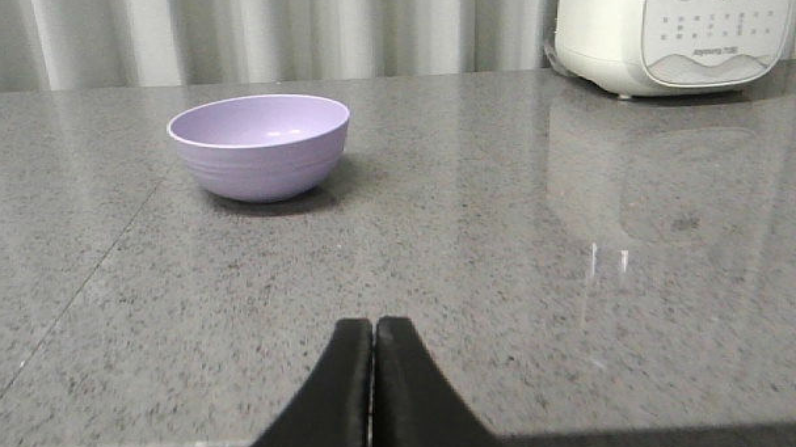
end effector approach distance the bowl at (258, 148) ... 30.6 cm
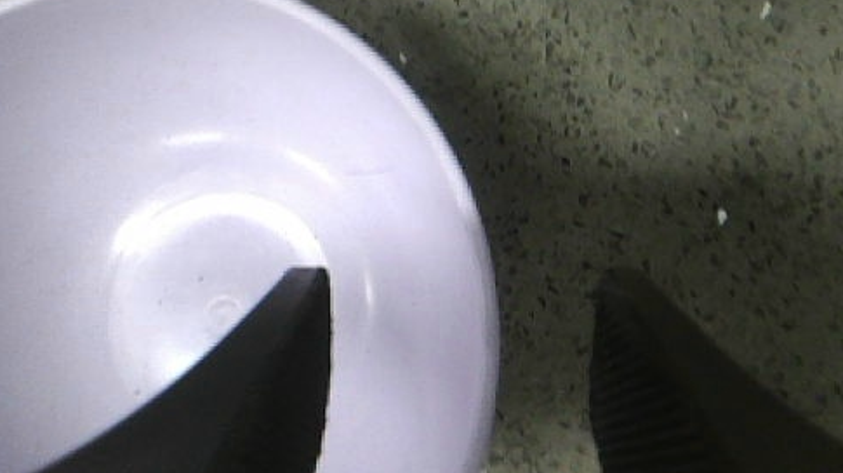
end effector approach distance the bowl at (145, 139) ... 8.3 cm
